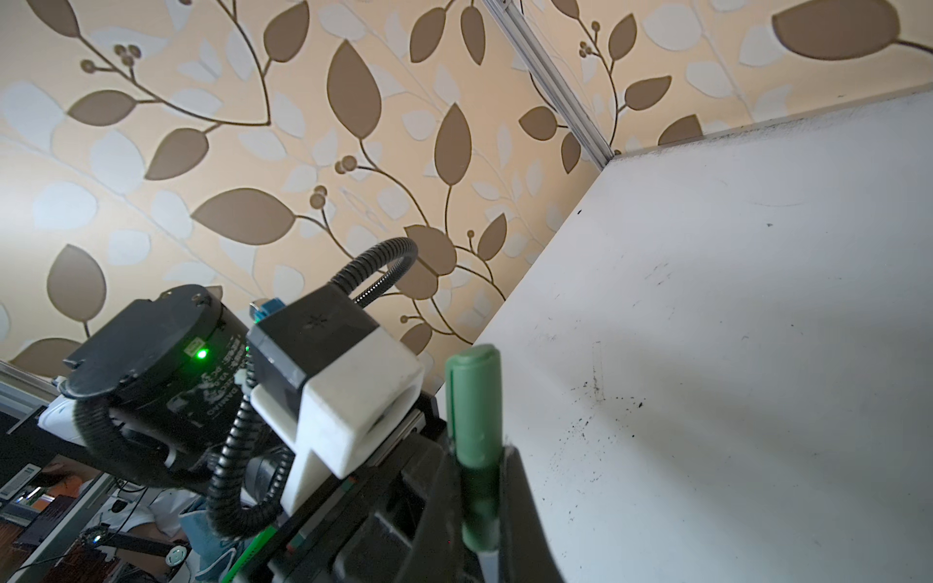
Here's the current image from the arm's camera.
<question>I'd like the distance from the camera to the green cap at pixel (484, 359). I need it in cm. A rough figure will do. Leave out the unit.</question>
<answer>8</answer>
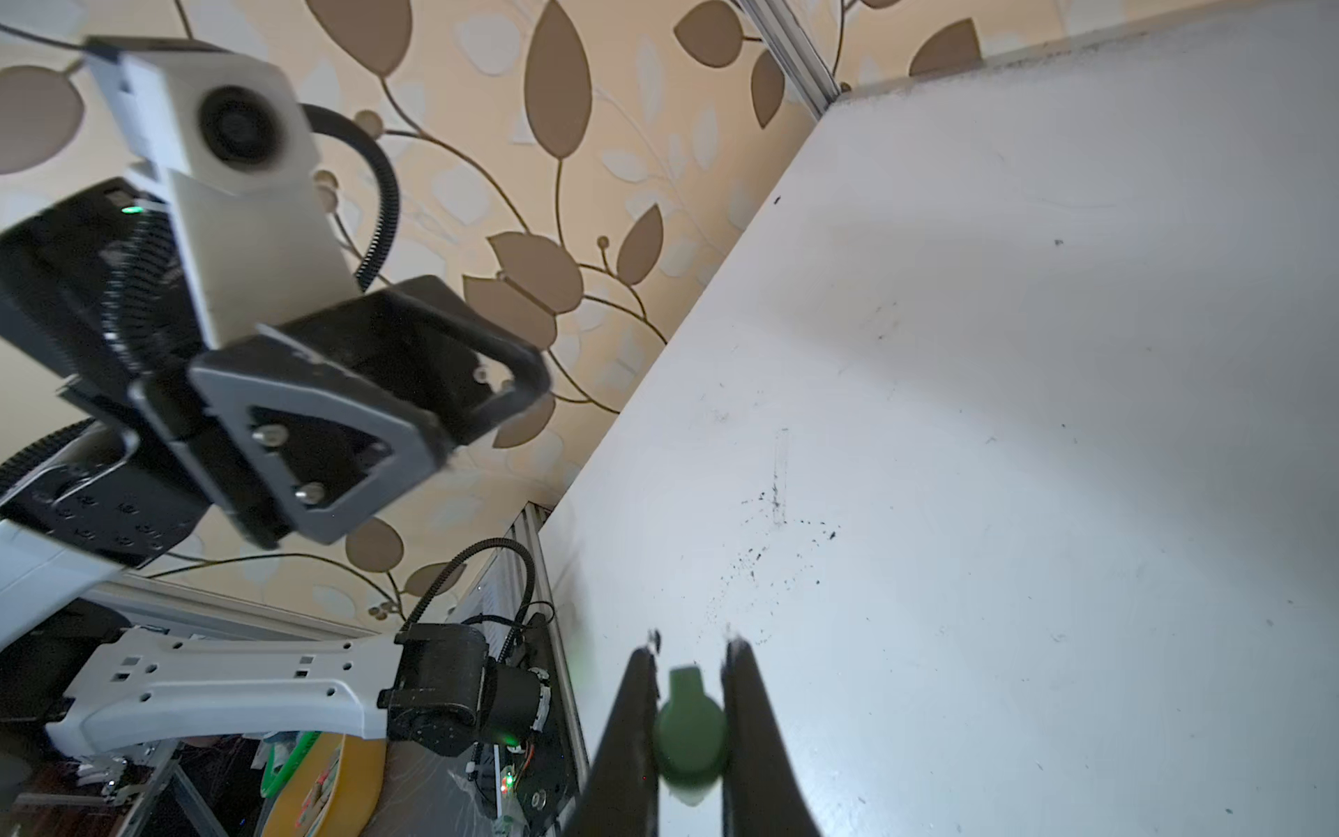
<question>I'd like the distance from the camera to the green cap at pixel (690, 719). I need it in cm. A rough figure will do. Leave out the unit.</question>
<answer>7</answer>
